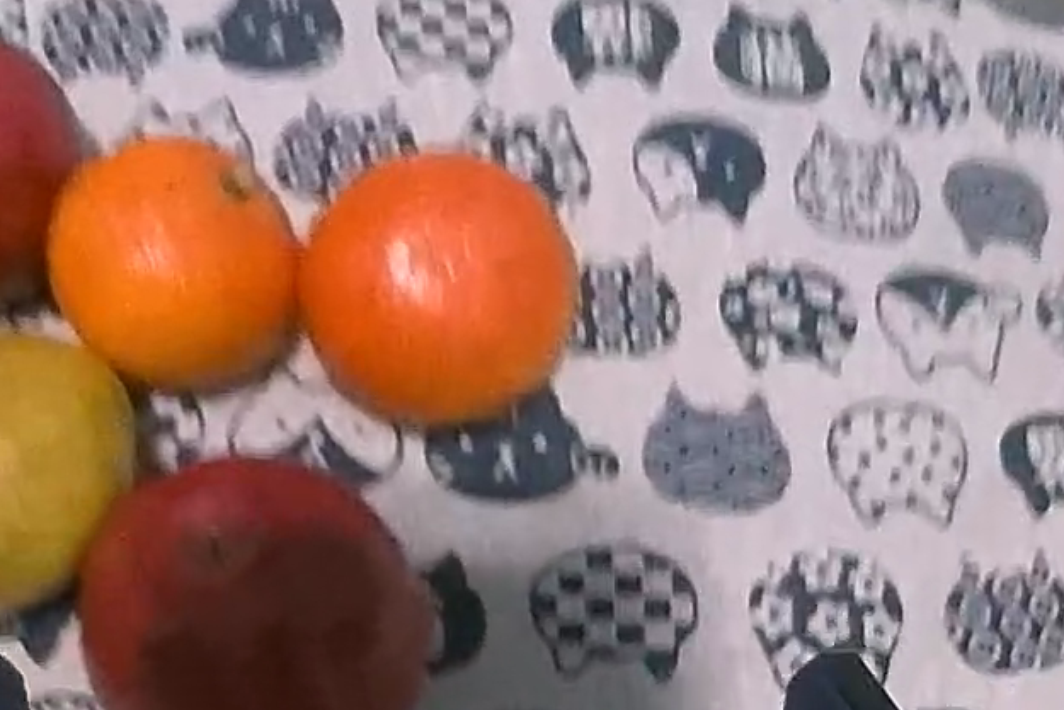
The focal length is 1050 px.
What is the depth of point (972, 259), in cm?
29.0
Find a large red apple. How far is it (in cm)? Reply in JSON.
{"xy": [259, 625], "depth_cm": 18.5}
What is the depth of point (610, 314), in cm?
28.5
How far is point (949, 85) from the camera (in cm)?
30.6
